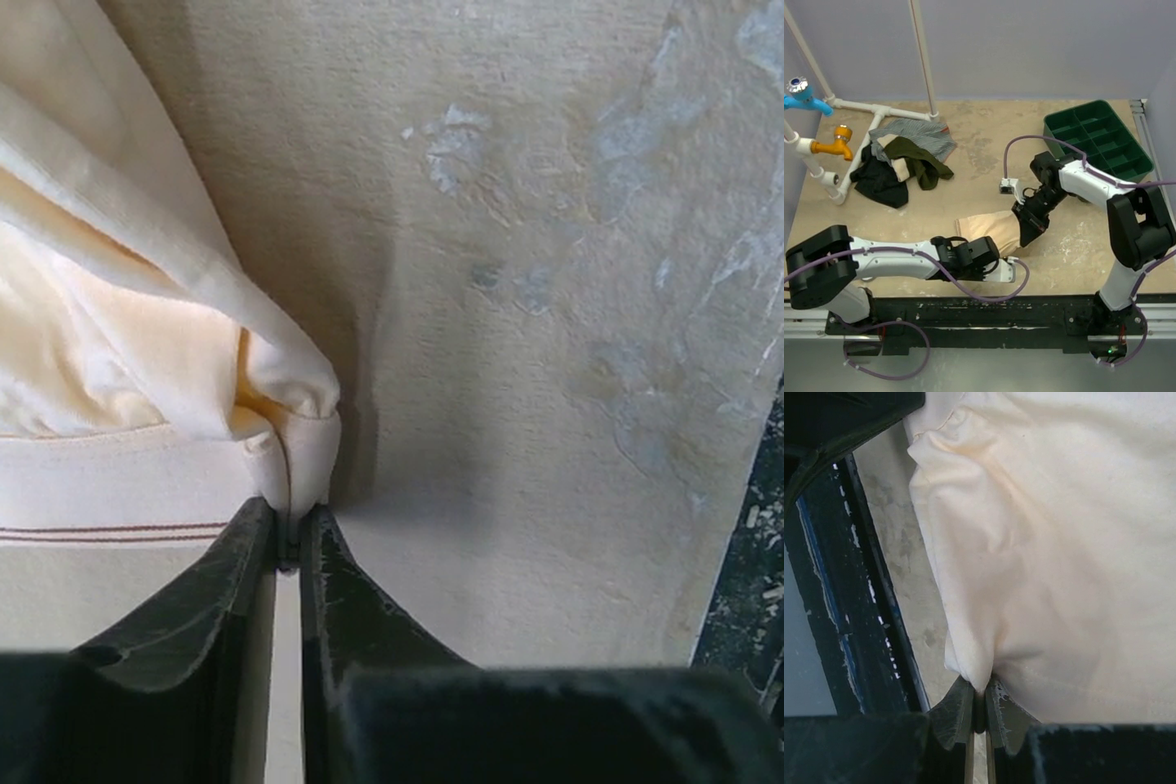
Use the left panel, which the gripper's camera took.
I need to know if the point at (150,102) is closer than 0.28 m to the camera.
yes
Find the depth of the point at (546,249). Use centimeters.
11.6
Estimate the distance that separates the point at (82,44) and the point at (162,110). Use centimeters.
1.6
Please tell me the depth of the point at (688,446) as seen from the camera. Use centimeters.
12.8
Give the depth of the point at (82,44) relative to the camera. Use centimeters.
11.0
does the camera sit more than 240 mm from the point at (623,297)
no
